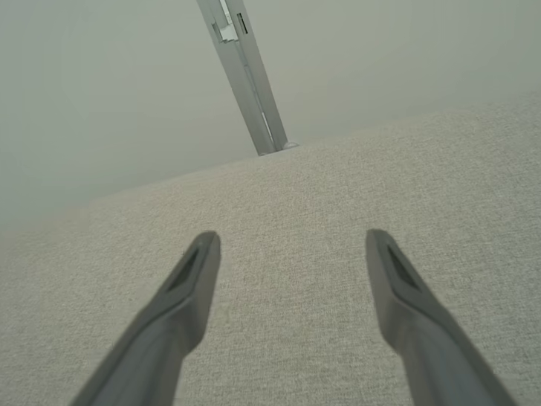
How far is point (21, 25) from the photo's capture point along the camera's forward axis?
2.300 feet

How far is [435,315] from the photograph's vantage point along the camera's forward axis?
0.076 metres

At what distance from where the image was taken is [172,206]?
415 mm

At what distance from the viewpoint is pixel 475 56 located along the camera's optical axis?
0.647 metres

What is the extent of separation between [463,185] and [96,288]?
0.320 m

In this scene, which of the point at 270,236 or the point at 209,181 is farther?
the point at 209,181

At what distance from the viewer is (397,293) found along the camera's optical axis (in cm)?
8.2

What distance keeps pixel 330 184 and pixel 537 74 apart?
56.5 centimetres

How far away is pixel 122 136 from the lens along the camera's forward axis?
80.7 centimetres

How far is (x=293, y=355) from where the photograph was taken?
21.0cm

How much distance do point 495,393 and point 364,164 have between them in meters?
0.309

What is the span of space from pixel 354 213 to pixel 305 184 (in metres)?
0.077

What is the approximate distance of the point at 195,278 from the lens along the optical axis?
8.7cm

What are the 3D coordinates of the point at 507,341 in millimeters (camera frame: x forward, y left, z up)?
(179, -120, -70)

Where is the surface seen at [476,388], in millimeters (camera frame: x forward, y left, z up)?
(62, -36, -32)

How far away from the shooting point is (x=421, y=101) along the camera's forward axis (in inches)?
27.63

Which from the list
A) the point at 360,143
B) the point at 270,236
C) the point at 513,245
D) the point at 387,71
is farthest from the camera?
the point at 387,71

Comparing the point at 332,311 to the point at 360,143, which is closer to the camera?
the point at 332,311

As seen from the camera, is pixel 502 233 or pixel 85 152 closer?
pixel 502 233

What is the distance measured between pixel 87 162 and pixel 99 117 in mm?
127

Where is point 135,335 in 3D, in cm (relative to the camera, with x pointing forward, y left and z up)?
(7.2, 2.6, -2.6)

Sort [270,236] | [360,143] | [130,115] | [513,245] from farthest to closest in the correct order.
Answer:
1. [130,115]
2. [360,143]
3. [270,236]
4. [513,245]
